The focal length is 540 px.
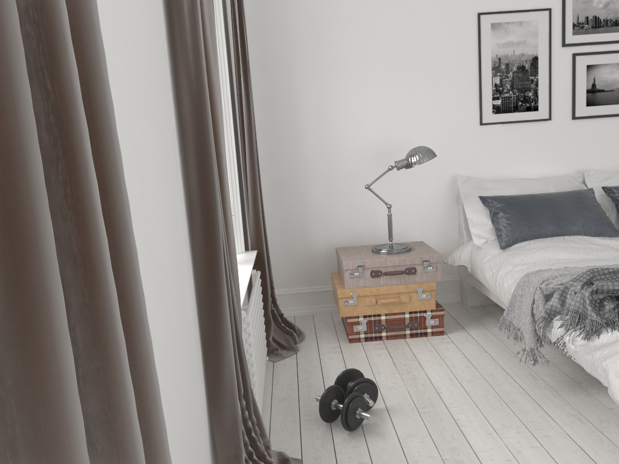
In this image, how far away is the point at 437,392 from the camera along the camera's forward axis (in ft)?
9.16

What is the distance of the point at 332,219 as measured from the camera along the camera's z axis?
412 cm

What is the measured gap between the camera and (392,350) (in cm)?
338

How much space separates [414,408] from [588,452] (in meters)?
0.76

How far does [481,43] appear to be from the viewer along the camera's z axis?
3.96 metres

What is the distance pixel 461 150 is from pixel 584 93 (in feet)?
3.32

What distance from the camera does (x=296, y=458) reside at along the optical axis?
7.40ft

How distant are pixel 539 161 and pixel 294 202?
191 cm

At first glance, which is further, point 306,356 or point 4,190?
point 306,356

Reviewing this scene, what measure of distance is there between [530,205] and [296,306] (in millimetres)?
1862

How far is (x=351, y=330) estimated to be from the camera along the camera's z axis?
353cm

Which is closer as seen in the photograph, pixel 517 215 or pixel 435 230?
pixel 517 215

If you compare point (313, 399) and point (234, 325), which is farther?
point (313, 399)

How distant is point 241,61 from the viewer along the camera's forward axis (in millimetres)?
3287

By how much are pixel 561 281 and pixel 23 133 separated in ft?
8.92

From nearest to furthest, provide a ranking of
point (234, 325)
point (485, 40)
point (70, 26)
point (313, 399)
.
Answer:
point (70, 26), point (234, 325), point (313, 399), point (485, 40)

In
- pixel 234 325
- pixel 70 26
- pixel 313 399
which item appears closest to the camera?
pixel 70 26

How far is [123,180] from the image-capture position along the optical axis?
0.48 m

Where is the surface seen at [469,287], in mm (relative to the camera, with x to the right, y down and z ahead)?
(1195, 414, 4008)

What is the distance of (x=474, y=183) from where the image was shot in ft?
13.0

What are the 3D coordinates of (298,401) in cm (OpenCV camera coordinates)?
(-6, 93, 293)

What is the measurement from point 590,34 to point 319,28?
202cm

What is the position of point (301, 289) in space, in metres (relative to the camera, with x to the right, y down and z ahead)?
(-0.06, 0.45, 4.19)
